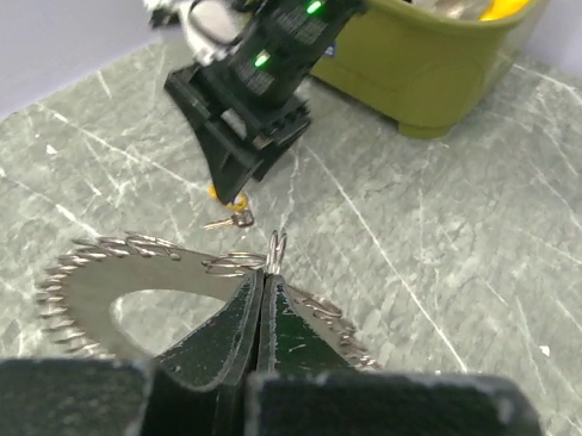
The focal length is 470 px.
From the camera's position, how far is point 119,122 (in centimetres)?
58.0

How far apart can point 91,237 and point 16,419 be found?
1.588 ft

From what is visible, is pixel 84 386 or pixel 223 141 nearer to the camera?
pixel 84 386

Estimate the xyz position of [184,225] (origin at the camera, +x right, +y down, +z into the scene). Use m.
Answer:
(-0.112, 0.008, 0.490)

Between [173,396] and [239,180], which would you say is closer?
[173,396]

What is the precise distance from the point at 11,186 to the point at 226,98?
0.992 feet

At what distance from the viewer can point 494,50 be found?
480 mm

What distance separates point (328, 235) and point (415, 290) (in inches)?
4.08

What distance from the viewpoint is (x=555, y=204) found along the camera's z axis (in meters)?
0.530

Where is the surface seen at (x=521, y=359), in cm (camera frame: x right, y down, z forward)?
(20.8, 12.8, 41.8)

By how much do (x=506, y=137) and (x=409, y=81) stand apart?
0.554 feet

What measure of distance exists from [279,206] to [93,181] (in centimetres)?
21.1

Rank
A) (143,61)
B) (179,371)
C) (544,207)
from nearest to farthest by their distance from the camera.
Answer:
(179,371), (544,207), (143,61)

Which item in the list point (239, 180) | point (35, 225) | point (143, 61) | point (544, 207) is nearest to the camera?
point (239, 180)

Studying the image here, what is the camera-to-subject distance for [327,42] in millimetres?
333

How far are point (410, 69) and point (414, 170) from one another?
116mm

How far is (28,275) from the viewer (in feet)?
1.466

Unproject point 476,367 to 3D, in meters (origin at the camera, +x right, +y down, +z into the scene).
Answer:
(0.165, 0.133, 0.411)

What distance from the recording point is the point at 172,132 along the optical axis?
572 millimetres

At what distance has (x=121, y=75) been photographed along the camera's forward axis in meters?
0.634

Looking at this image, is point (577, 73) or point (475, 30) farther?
point (577, 73)

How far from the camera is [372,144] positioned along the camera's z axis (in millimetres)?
575

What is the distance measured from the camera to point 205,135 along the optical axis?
0.401 m
